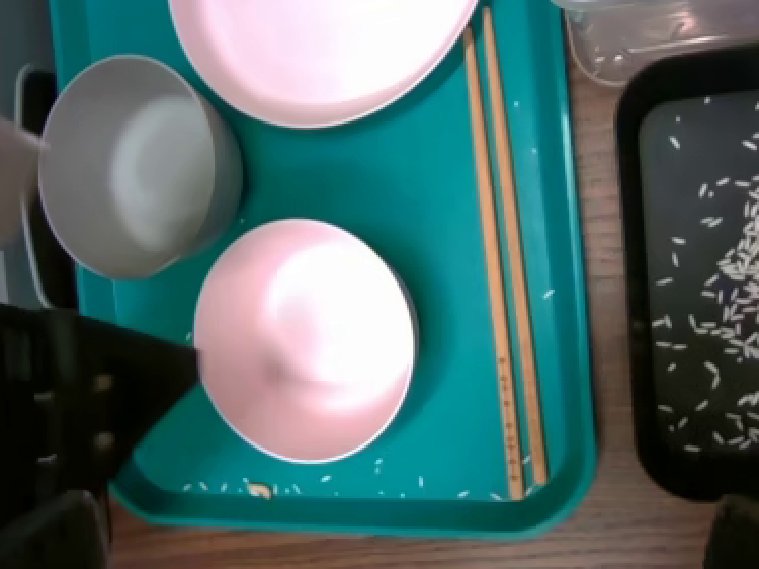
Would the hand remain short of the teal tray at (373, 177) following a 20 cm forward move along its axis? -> yes
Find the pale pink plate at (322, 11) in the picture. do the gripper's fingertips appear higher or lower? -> lower
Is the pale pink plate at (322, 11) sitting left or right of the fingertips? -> left
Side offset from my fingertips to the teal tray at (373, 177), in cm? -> left by 1.7 cm
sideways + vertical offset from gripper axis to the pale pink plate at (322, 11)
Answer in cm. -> left by 4.4 cm, up by 6.1 cm
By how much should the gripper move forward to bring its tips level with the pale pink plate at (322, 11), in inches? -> approx. 12.3 in
